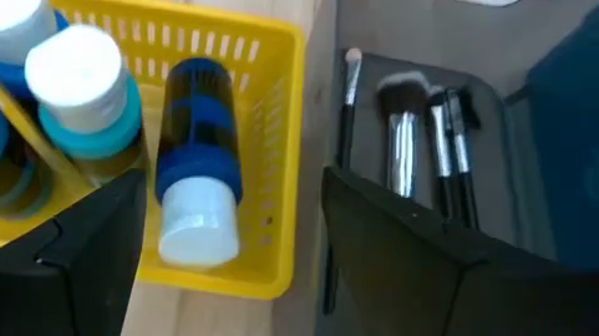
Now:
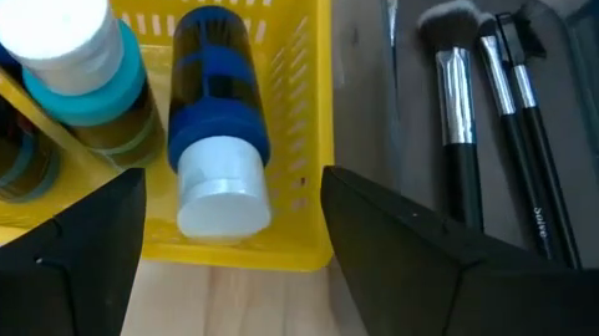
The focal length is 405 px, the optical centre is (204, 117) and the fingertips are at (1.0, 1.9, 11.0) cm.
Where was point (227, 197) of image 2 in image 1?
[203, 230]
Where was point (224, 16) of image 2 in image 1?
[213, 69]
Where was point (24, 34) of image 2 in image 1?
[52, 83]
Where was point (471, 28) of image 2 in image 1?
[421, 97]
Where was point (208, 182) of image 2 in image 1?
[187, 216]
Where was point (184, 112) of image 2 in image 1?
[172, 154]
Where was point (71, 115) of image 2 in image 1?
[76, 149]
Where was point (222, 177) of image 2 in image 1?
[200, 213]
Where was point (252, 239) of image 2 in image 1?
[220, 268]
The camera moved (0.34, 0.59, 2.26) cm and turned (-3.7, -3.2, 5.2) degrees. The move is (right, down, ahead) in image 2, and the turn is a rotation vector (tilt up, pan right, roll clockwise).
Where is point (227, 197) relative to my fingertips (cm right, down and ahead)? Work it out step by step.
In image 1: (203, 230)
Lens distortion: small
Corrected for the turn = (203, 230) rotated by (3.7, 3.2, -5.2) degrees = (234, 201)
Parallax in x = 234 - 227 = 7 px, too small to triangulate
Depth ~ 10.7 cm
Right of the camera = (x - centre x) * depth / focal length = (227 - 204) * 10.7 / 405 = 0.6 cm
Down from the camera = (y - centre y) * depth / focal length = (197 - 117) * 10.7 / 405 = 2.1 cm
Offset = (right, down, depth) - fingertips = (0.6, 2.1, 10.7) - (1.0, 1.9, 11.0) = (-0.4, 0.2, -0.3) cm
Is that point where the fingertips would close? yes
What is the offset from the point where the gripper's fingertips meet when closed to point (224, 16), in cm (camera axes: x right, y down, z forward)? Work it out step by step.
In image 1: (213, 69)
Lens distortion: small
Corrected for the turn = (213, 69) rotated by (3.7, 3.2, -5.2) degrees = (230, 40)
Parallax in y = 40 - 16 = 24 px
Pixels from centre = 40 - 117 = -77 px
Depth = (focal length * move down - pixels from centre * move ahead) / parallax = (405 * 0.59 - (-77) * 2.26) / 24 = (238.95 - (-174.02)) / 24 = 412.97 / 24 = 17.2 cm
Right of the camera = (x - centre x) * depth / focal length = (224 - 204) * 17.2 / 405 = 0.8 cm
Down from the camera = (y - centre y) * depth / focal length = (16 - 117) * 17.2 / 405 = -4.3 cm
Offset = (right, down, depth) - fingertips = (0.8, -4.3, 17.2) - (1.0, 1.9, 11.0) = (-0.2, -6.2, 6.2) cm
Is that point where the fingertips would close? no
